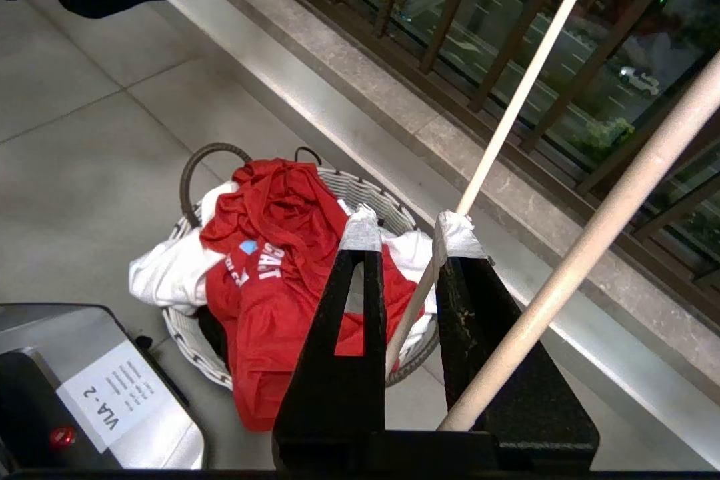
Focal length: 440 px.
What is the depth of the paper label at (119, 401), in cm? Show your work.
Physical size ≈ 10.0 cm
Opposite edges: (91, 363), (136, 424)
Size in the image = sqrt((136 - 91)^2 + (424 - 363)^2) = 76 px
Depth = focal length * physical size / size in the image = 440 * 10.0 / 76 = 57.9 cm
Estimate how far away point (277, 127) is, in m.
1.11
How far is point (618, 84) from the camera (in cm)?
69.0
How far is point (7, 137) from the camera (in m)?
0.95
